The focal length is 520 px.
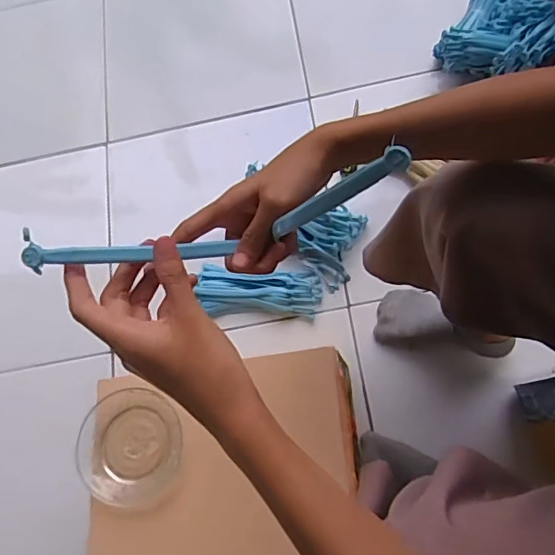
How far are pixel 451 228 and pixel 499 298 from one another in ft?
0.295

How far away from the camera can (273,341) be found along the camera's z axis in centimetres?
84.2

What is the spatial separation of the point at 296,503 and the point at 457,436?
0.574 metres

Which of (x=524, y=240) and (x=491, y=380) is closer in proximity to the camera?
(x=524, y=240)

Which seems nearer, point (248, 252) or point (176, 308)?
point (176, 308)

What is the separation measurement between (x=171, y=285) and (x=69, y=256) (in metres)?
0.069

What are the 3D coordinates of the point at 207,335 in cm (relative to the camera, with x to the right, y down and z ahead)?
(-4.0, 3.3, 30.5)

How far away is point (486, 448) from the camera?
76.3 centimetres

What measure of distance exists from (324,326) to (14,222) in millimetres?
622

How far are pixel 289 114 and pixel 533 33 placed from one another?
0.418m

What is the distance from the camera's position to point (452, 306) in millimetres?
464

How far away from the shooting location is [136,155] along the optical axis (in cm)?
97.1

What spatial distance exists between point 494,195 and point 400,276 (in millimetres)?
253

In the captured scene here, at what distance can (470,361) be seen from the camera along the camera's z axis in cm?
76.3

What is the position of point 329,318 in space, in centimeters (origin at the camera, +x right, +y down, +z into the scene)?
(8.4, 6.5, 82.9)

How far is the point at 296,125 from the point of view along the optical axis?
0.939m

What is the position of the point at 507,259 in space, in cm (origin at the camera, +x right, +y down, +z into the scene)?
(19.5, -1.5, 42.6)

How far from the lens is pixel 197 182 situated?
0.998 metres

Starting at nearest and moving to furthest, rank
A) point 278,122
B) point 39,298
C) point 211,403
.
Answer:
point 211,403
point 278,122
point 39,298

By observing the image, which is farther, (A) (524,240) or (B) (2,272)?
(B) (2,272)

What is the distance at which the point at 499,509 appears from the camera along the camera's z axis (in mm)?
371

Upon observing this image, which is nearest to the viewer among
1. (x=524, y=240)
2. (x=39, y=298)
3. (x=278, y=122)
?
(x=524, y=240)

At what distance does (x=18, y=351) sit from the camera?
1027mm
